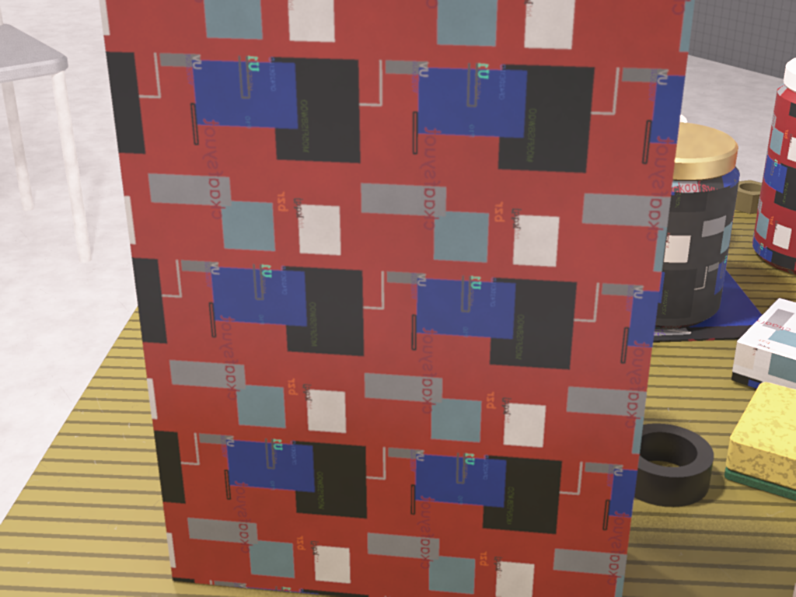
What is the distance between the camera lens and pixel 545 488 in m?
0.45

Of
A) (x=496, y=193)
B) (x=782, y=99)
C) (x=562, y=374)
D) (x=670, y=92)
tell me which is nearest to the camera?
(x=670, y=92)

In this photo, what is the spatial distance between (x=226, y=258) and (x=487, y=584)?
18.6cm

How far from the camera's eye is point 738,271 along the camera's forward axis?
2.604 ft

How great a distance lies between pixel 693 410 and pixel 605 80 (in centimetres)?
31.3

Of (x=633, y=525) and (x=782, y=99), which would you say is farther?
(x=782, y=99)

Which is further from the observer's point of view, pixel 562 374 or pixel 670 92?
pixel 562 374

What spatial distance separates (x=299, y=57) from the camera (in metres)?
0.38

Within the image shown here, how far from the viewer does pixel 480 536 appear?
1.511 ft

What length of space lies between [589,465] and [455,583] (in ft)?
0.29

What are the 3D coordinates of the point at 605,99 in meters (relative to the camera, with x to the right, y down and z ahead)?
(0.072, -0.069, 0.368)

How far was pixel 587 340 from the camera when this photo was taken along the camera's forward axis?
0.41 meters

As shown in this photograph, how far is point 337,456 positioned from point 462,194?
0.429 ft

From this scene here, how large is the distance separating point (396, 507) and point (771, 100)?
3.37 metres

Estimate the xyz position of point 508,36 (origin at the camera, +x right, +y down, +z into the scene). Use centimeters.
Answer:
(3.8, -8.9, 36.3)

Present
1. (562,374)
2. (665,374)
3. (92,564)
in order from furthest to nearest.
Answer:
(665,374), (92,564), (562,374)

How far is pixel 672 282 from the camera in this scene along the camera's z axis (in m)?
0.69

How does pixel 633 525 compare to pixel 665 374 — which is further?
pixel 665 374

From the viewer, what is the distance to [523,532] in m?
0.46

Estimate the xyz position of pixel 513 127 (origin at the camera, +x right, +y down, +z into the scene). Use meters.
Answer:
(0.041, -0.061, 0.377)

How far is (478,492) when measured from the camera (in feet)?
1.48

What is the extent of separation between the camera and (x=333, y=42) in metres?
0.37

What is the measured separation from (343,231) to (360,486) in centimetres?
11.9
